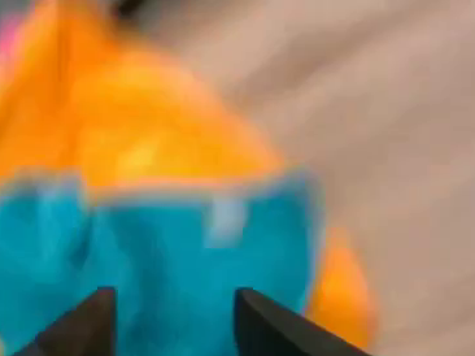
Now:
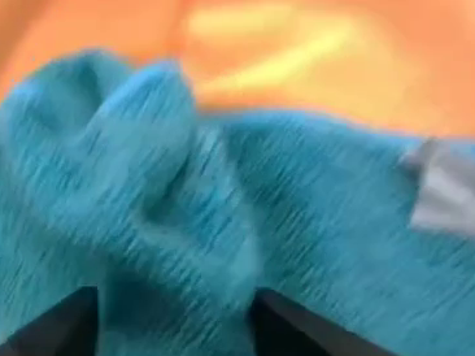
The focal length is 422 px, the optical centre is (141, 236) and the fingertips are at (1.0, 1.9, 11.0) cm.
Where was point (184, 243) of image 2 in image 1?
[99, 279]
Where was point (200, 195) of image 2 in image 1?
[101, 247]
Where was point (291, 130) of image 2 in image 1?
[141, 201]
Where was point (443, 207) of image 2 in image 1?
[225, 227]
